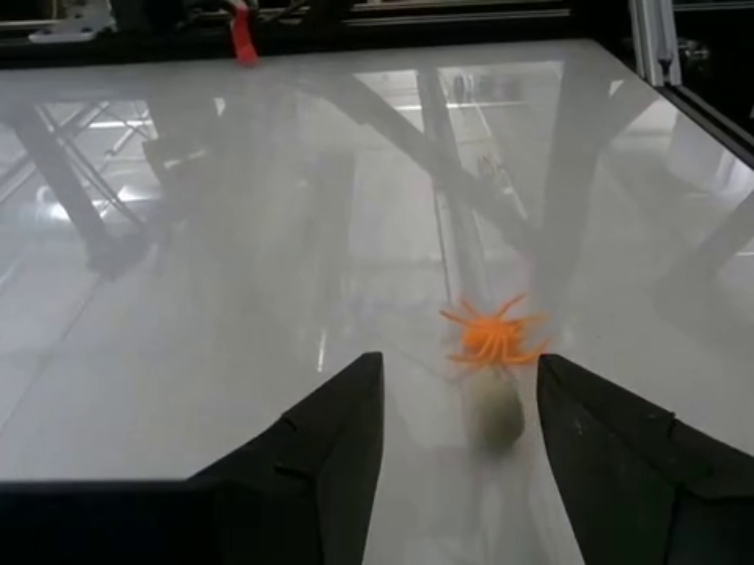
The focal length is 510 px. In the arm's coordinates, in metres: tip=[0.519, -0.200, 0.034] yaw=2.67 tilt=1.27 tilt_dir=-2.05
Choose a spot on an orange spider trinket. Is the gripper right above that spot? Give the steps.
Orange spider trinket: pixel (494, 333)
Spot straight below the gripper: (456, 461)
Offset right in the image ≈ 0.014 m
Offset up in the image ≈ 0.045 m
Image right, in the arm's axes = (cos(yaw), sin(yaw)) = (cos(2.67), sin(2.67)) = (-0.891, 0.454)
Image up, in the arm's axes = (-sin(yaw), cos(yaw)) = (-0.454, -0.891)
Move = offset right × image right + offset up × image up = 0.014 × (-0.891, 0.454) + 0.045 × (-0.454, -0.891) = (-0.033, -0.034) m
Goal = tip + move = (0.519, -0.200) + (-0.033, -0.034) = (0.486, -0.234) m
Distance to move = √((-0.033)² + (-0.034)²) = 0.047 m
Lined up (within 0.02 m)? 0.047 ≥ 0.02, so no
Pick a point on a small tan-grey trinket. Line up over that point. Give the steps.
Small tan-grey trinket: pixel (494, 411)
Spot straight below the gripper: (456, 461)
Offset right in the image ≈ 0.010 m
Offset up in the image ≈ 0.015 m
Image right, in the arm's axes = (cos(yaw), sin(yaw)) = (cos(2.67), sin(2.67)) = (-0.891, 0.454)
Image up, in the arm's axes = (-sin(yaw), cos(yaw)) = (-0.454, -0.891)
Move = offset right × image right + offset up × image up = 0.010 × (-0.891, 0.454) + 0.015 × (-0.454, -0.891) = (-0.016, -0.009) m
Goal = tip + move = (0.519, -0.200) + (-0.016, -0.009) = (0.503, -0.209) m
Distance to move = √((-0.016)² + (-0.009)²) = 0.018 m
Lined up before moving (within 0.02 m)? 0.018 < 0.02, so yes
